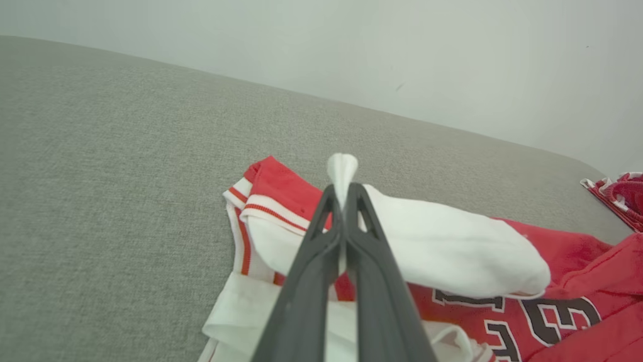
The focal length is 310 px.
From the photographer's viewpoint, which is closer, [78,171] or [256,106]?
[78,171]

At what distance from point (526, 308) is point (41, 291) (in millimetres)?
272

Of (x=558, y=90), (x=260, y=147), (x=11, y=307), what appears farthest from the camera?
(x=558, y=90)

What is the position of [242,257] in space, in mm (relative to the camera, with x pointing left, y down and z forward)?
(44, 43, 170)

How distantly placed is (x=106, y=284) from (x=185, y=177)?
0.265 feet

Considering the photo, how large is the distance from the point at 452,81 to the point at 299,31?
29.7 cm

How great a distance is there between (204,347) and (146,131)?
165 millimetres

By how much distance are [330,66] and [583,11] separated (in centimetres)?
47.5

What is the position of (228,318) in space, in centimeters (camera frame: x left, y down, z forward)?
(4.4, 6.5, 14.2)

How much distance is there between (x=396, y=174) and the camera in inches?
11.58

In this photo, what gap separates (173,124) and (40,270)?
0.138 metres

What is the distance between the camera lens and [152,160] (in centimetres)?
20.6

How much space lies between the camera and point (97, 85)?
0.877 ft

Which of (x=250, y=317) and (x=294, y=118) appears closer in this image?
(x=250, y=317)

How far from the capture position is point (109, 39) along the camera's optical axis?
46.4 cm

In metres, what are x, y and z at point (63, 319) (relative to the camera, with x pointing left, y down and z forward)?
(0.108, 0.058, 0.125)

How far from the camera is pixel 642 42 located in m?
0.556

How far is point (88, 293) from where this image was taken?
135mm

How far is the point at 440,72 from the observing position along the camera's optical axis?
0.557 meters

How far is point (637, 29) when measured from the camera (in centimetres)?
54.0

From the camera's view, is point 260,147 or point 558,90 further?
point 558,90

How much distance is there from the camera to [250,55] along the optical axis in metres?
0.509

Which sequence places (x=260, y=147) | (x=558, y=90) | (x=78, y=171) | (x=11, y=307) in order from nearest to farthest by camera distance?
(x=11, y=307), (x=78, y=171), (x=260, y=147), (x=558, y=90)
